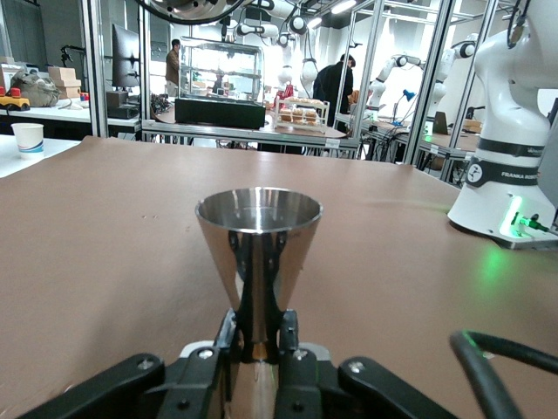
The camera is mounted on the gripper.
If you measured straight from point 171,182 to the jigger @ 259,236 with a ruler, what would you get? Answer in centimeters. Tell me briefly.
The distance separating point 171,182 and the jigger @ 259,236 is roughly 73.2 cm.
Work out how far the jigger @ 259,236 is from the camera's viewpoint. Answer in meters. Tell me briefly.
The distance from the camera to the jigger @ 259,236 is 0.108 m.
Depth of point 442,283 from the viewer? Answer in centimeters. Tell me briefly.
Looking through the camera, point 442,283 is about 48.7 cm away.
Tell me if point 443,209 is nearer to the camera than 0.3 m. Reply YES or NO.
NO
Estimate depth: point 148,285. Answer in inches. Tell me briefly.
In this image, the depth of point 148,285 is roughly 16.0 in.
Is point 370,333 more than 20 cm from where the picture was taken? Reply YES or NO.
YES
